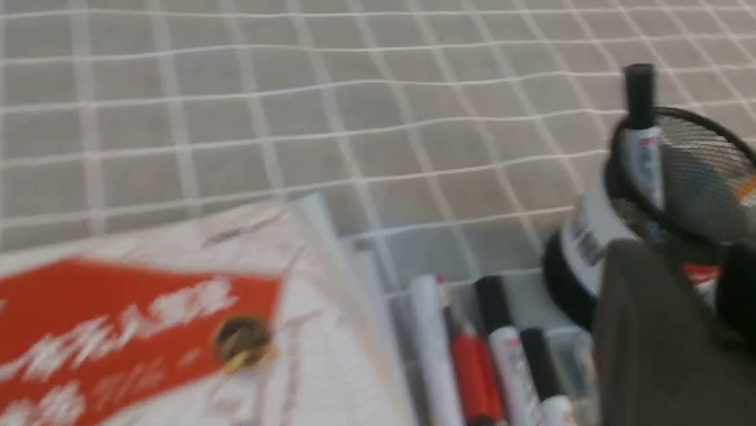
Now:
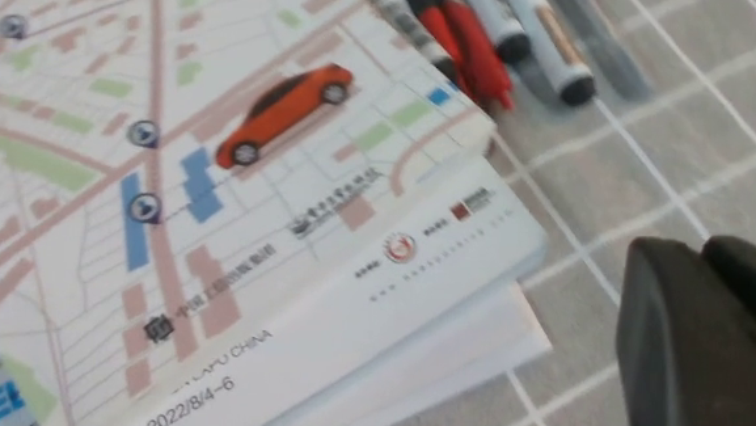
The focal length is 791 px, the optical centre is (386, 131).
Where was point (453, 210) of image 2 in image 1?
out of view
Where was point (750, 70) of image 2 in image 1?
out of view
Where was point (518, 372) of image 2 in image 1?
out of view
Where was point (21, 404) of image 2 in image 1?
out of view
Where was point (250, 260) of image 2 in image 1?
out of view
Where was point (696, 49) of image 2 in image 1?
out of view
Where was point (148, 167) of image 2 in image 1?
out of view
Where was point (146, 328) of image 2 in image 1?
out of view
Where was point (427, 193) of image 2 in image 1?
out of view
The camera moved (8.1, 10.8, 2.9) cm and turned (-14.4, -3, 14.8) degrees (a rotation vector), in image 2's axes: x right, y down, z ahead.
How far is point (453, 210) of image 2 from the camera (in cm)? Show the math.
In image 1: out of view, so can't triangulate
Estimated depth ~ 26.9 cm
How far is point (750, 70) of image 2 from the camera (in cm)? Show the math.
In image 1: out of view, so can't triangulate
Estimated depth ~ 34.4 cm
